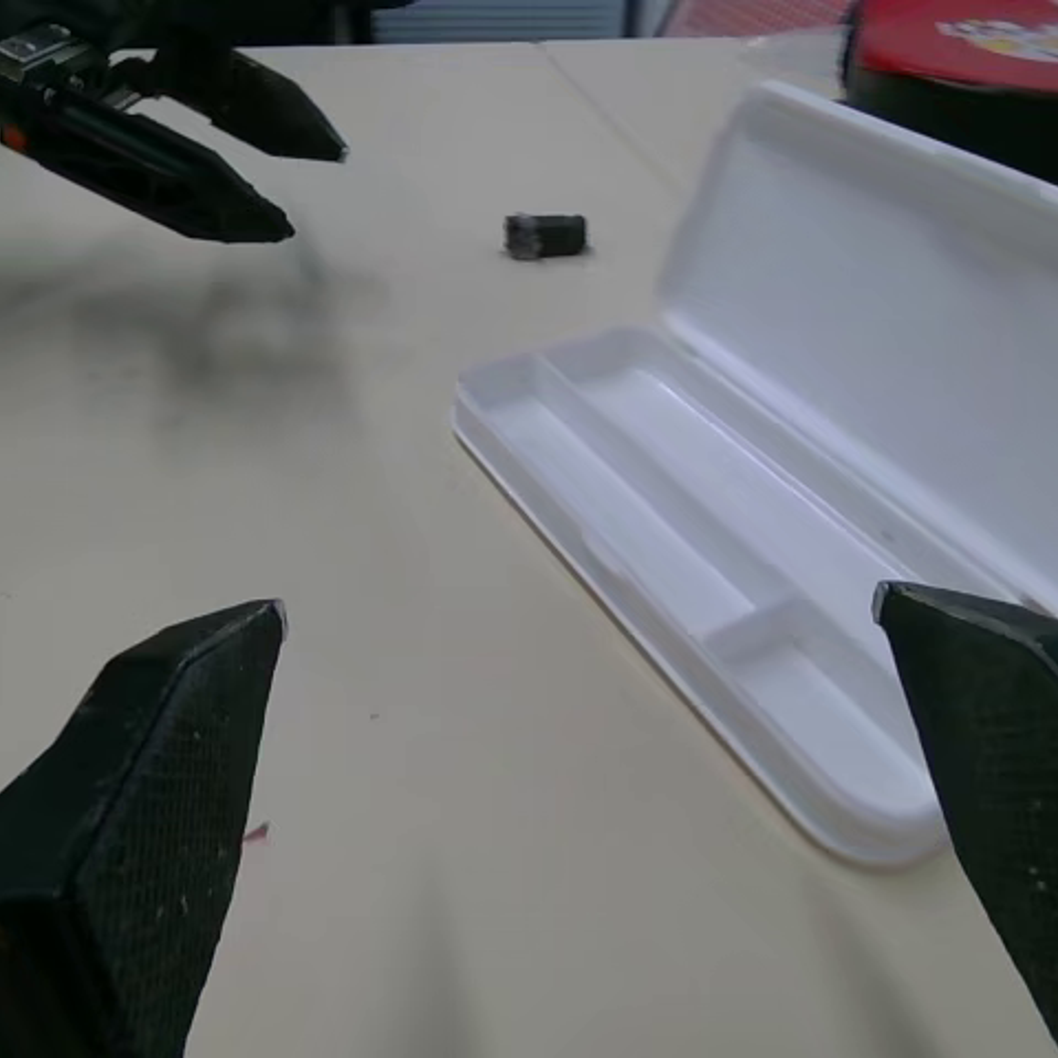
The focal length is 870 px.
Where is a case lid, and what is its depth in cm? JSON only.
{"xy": [847, 243], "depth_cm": 25.8}
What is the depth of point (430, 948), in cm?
16.7
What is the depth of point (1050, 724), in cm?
7.1
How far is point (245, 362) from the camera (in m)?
0.32
